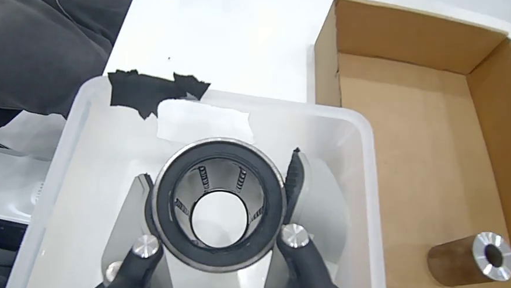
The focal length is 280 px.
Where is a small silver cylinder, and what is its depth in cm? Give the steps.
Pixel: (482, 257)
Endpoints: (468, 236), (473, 283)
Apparent size = sqrt((473 - 468)^2 + (283 - 236)^2) = 47 px
True size: about 3.7 cm
Depth = focal length * true size / apparent size = 280 * 3.7 / 47 = 22.0 cm
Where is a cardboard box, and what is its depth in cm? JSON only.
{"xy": [492, 135], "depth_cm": 30.0}
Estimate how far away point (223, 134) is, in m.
0.224
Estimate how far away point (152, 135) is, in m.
0.236
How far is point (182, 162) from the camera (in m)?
0.113
